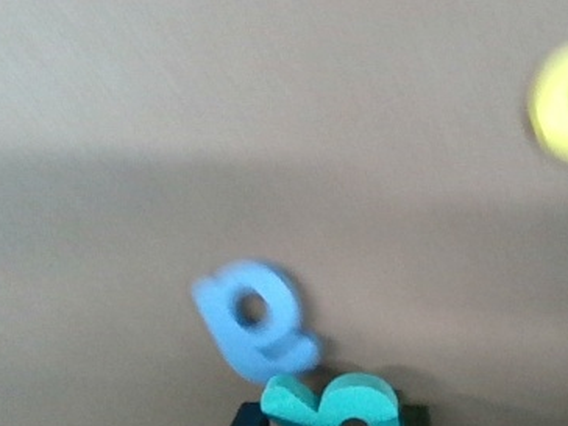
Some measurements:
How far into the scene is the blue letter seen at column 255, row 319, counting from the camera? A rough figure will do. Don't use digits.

six inches

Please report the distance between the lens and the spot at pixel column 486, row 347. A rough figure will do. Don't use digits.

six inches

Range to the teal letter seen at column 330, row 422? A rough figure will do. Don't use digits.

six inches

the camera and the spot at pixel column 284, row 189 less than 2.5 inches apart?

no

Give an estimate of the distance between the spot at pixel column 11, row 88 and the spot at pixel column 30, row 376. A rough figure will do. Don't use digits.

three inches

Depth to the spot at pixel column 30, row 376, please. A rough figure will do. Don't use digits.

seven inches

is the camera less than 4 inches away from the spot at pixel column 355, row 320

no

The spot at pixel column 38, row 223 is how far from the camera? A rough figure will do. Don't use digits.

seven inches

